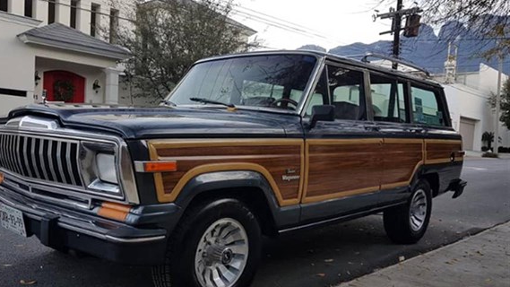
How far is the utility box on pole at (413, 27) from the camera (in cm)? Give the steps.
Endpoints: (414, 13), (409, 37)
Real span ≈ 40.2 cm
Span in the image = √((414 − 409)² + (37 − 13)²) = 25 px
Focal length ≈ 480 px
Distance = focal length × real span ÷ span in the image = 480 × 40.2 ÷ 25 = 771.8 cm
